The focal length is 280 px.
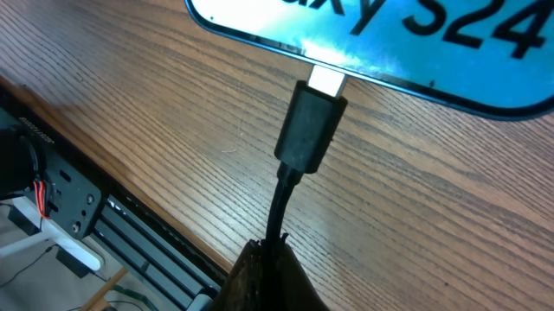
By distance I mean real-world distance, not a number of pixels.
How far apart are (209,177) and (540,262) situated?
0.864ft

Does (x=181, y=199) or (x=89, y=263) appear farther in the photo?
(x=89, y=263)

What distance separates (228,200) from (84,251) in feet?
5.09

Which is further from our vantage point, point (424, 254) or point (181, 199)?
point (181, 199)

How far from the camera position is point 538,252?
0.20m

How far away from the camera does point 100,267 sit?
142.3 centimetres

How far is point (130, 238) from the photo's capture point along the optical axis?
27.5 cm

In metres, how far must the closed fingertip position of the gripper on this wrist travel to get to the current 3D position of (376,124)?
0.15

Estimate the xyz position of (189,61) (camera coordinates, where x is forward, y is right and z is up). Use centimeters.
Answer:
(24.7, -7.5, 8.2)

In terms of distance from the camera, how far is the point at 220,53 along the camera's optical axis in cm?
23.8

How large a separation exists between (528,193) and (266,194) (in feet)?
0.63

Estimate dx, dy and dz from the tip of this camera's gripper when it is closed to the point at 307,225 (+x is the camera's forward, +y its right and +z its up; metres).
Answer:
(0.147, 0.029, -0.026)

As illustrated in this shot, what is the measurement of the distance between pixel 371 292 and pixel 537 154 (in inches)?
6.24

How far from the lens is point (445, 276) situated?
8.57 inches

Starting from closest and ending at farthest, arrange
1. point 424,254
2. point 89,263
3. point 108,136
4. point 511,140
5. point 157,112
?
1. point 511,140
2. point 424,254
3. point 157,112
4. point 108,136
5. point 89,263

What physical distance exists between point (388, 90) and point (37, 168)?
0.33 m

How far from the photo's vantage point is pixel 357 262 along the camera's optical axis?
0.23 metres

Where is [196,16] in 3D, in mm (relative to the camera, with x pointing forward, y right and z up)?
(64, -18, 32)

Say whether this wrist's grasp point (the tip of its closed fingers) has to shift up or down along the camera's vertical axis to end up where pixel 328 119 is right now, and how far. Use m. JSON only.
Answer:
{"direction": "up", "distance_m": 0.044}

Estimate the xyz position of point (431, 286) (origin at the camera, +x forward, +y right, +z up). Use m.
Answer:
(0.222, 0.125, -0.106)

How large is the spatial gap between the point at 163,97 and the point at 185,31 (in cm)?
6.2

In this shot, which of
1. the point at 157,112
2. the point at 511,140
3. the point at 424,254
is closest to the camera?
the point at 511,140

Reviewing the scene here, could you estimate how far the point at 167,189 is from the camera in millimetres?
276

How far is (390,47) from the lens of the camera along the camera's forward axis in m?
0.05

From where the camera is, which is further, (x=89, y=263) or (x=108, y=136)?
(x=89, y=263)

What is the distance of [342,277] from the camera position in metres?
0.24

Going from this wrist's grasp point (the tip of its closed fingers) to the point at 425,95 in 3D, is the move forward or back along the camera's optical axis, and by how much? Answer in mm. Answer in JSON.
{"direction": "back", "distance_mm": 46}
